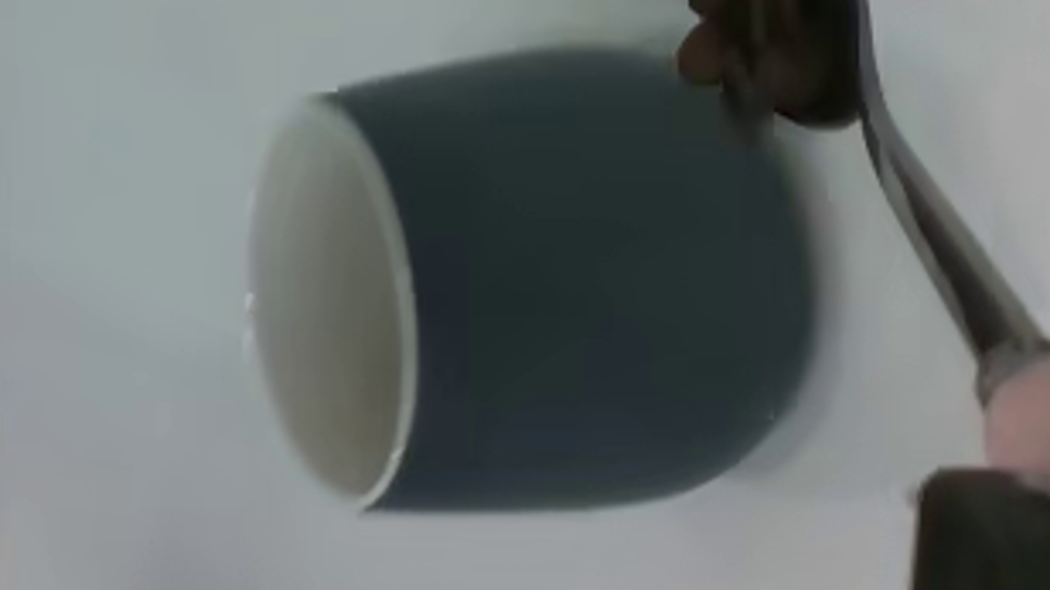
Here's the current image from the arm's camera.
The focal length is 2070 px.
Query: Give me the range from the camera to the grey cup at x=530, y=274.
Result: About 36.0 centimeters
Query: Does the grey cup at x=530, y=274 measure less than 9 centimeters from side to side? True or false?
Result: False
